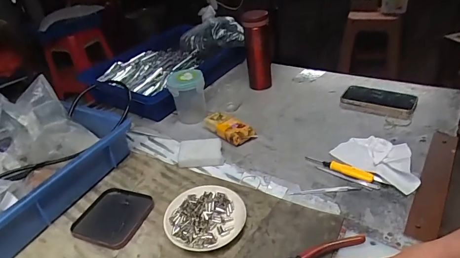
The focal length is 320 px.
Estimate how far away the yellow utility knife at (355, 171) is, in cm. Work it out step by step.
Edges: (323, 161), (389, 183)
True size parallel to the image plane ≈ 11.4 cm
Size in the image = sqrt((389 - 323)^2 + (183 - 161)^2) = 70 px
Depth = focal length * true size / size in the image = 320 * 11.4 / 70 = 52.1 cm
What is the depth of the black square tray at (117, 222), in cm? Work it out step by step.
Edges: (71, 232), (153, 200)
True size parallel to the image plane ≈ 14.3 cm
Size in the image = sqrt((153 - 71)^2 + (232 - 200)^2) = 88 px
Depth = focal length * true size / size in the image = 320 * 14.3 / 88 = 52.0 cm
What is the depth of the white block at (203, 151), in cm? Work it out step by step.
Edges: (178, 154), (221, 151)
True size parallel to the image plane ≈ 8.4 cm
Size in the image = sqrt((221 - 178)^2 + (154 - 151)^2) = 43 px
Depth = focal length * true size / size in the image = 320 * 8.4 / 43 = 62.5 cm
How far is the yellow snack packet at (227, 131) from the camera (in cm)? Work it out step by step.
Edges: (207, 116), (251, 139)
True size parallel to the image plane ≈ 10.3 cm
Size in the image = sqrt((251 - 207)^2 + (139 - 116)^2) = 50 px
Depth = focal length * true size / size in the image = 320 * 10.3 / 50 = 65.9 cm
